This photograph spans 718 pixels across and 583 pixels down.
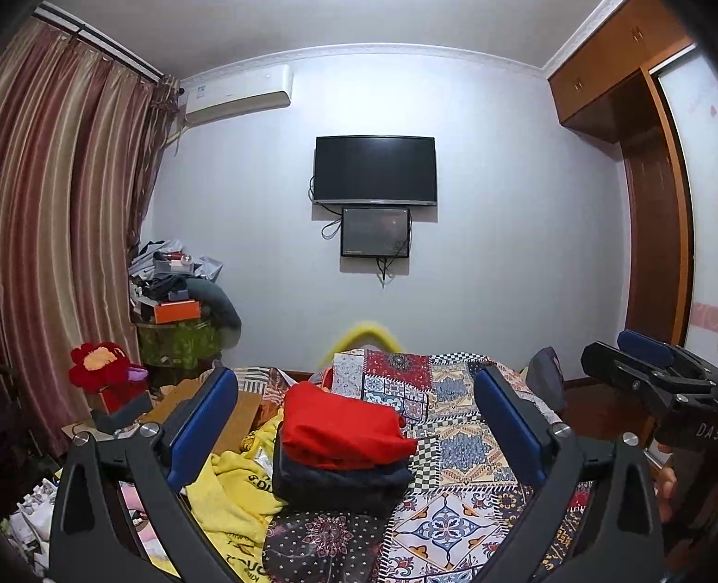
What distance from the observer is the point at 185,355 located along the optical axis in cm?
136.4

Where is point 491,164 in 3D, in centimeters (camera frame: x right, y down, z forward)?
(86.3, -82.0, 156.6)

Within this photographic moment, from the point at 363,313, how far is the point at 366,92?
4.792 ft

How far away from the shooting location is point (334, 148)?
5.114 ft

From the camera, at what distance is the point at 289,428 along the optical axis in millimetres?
415

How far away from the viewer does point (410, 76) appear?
1512 millimetres

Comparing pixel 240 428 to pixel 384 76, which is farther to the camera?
pixel 384 76

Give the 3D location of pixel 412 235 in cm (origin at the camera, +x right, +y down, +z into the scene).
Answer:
(32.3, -33.5, 166.6)

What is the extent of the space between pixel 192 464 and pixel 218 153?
6.964ft

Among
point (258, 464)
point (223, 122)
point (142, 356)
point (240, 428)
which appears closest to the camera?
point (258, 464)

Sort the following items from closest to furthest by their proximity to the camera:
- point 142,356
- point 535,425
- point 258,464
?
point 535,425 < point 258,464 < point 142,356

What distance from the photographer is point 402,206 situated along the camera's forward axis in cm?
159.9

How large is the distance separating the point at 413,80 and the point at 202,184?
1.636 m

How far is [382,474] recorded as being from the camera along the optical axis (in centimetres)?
41.9

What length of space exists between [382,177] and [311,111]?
690mm

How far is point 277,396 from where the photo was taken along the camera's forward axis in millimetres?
1096

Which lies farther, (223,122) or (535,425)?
(223,122)

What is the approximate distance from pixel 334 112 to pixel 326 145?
0.284 metres

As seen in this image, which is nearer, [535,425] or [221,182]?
[535,425]

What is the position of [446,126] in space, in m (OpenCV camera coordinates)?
(0.568, -1.066, 1.551)

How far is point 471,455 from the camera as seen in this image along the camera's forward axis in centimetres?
52.5

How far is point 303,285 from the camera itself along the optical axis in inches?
68.93

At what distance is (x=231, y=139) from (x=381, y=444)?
203.1cm
